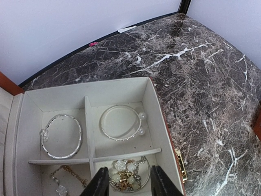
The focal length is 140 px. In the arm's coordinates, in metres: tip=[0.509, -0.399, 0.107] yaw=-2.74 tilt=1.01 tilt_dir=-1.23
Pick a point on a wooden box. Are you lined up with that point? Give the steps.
Wooden box: pixel (149, 110)
Where the gripper would land, going straight down: (124, 176)
Error right in the image ≈ 0.031 m
Error up in the image ≈ 0.083 m
Image right, in the arm's axes = (cos(yaw), sin(yaw)) = (cos(-2.74), sin(-2.74)) = (-0.920, -0.391)
Image up, in the arm's axes = (-sin(yaw), cos(yaw)) = (0.391, -0.920)
Move = error right × image right + error up × image up = 0.031 × (-0.920, -0.391) + 0.083 × (0.391, -0.920) = (0.004, -0.088) m
Target = tip + move = (0.509, -0.399) + (0.004, -0.088) = (0.513, -0.487) m
Length of the move = √(0.004² + (-0.088)²) = 0.088 m
Lined up (within 0.02 m)? 0.088 ≥ 0.02, so no
